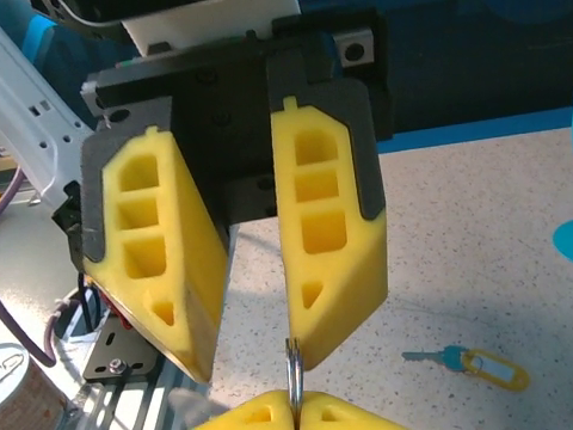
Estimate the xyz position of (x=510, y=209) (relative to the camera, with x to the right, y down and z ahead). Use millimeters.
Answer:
(241, -6, 499)

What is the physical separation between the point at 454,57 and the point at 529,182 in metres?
0.215

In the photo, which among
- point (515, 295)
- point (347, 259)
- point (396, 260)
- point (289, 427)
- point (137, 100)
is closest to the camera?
point (289, 427)

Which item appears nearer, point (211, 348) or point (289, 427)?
point (289, 427)

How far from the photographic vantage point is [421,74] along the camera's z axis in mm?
662

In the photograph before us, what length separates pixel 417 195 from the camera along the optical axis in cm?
55.2

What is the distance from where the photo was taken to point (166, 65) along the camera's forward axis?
0.143 m

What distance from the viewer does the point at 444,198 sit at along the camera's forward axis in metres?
0.538

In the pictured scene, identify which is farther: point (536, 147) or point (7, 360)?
point (536, 147)

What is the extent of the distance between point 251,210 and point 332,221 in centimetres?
6.6

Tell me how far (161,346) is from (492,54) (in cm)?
66.6

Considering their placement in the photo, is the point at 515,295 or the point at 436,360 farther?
the point at 515,295

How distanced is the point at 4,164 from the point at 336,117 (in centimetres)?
81.3

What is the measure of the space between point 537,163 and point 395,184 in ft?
0.561

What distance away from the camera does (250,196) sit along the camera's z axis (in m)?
0.170

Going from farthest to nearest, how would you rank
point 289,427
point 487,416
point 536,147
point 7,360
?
point 536,147 → point 7,360 → point 487,416 → point 289,427

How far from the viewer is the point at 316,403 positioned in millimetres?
82

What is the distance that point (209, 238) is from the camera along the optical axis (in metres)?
0.143

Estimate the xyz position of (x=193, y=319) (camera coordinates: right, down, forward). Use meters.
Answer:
(-0.022, 0.025, 0.111)

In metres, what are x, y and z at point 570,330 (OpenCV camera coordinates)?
(0.226, 0.092, 0.362)

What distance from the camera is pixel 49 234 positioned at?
64.2 cm

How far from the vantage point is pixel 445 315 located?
1.305ft

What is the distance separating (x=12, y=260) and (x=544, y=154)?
2.258 feet
